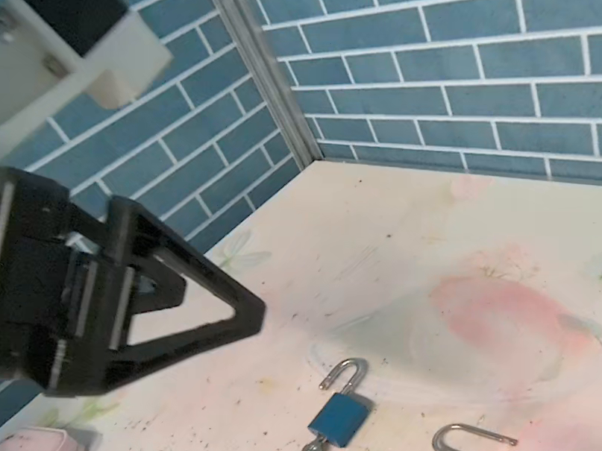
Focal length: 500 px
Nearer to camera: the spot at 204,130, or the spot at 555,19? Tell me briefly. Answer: The spot at 555,19 is closer.
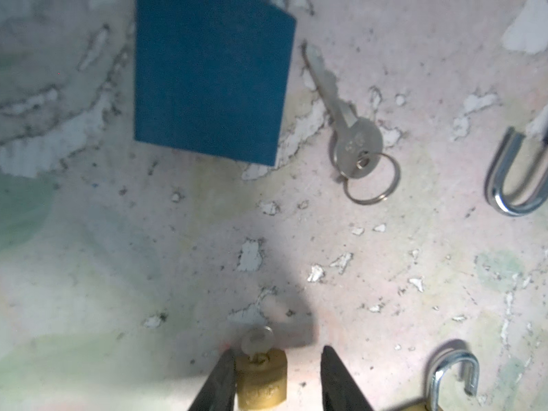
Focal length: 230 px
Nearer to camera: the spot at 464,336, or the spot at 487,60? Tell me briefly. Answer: The spot at 487,60 is closer.
